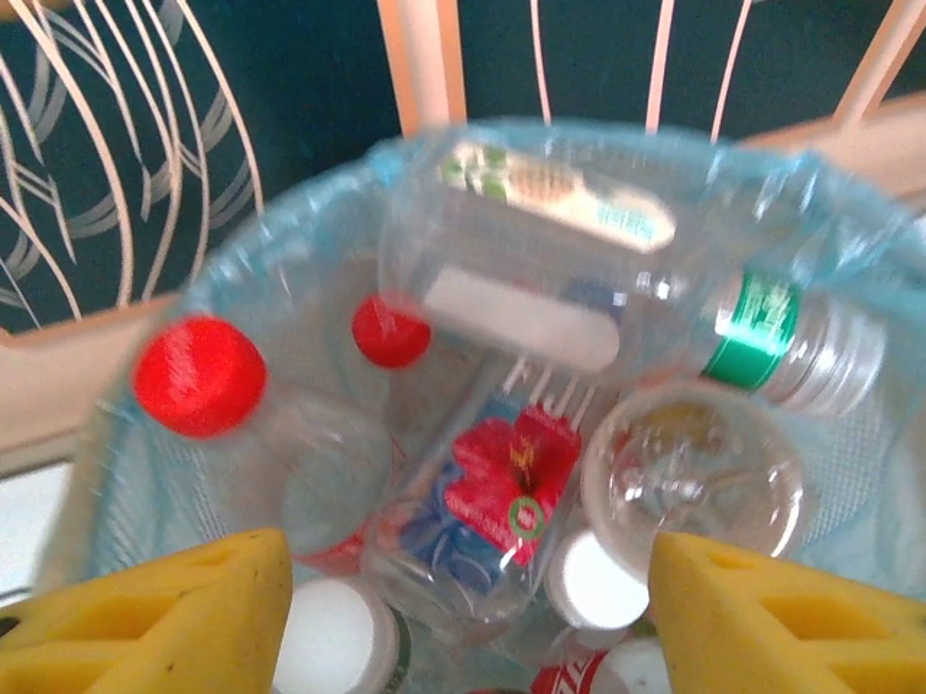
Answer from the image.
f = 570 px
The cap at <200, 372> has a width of 3.0 cm.
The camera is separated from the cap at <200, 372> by 13.9 cm.
